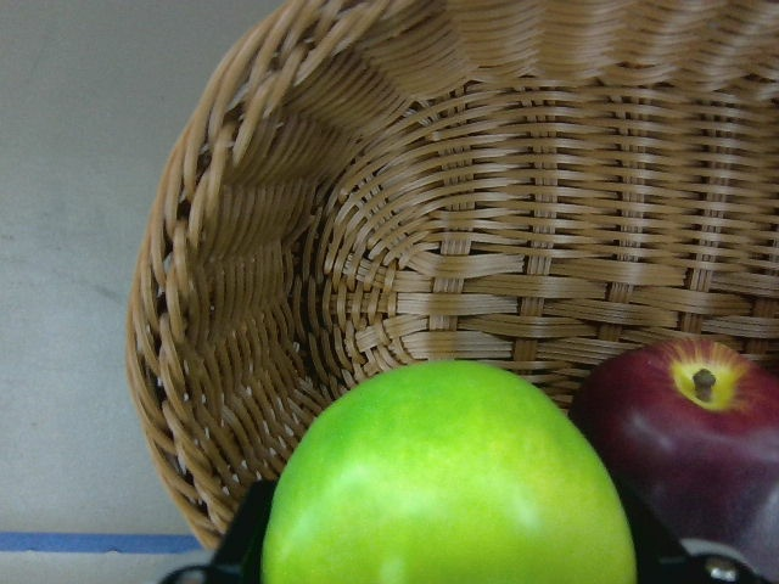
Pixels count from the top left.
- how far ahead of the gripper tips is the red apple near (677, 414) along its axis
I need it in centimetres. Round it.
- Approx. 2 cm.
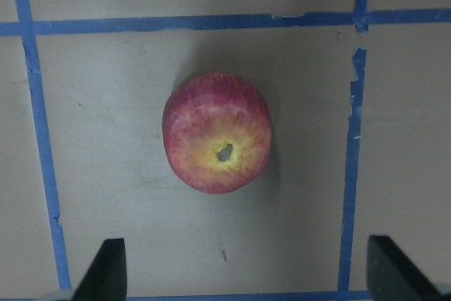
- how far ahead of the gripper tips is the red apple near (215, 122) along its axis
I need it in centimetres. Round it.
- Approx. 8 cm.
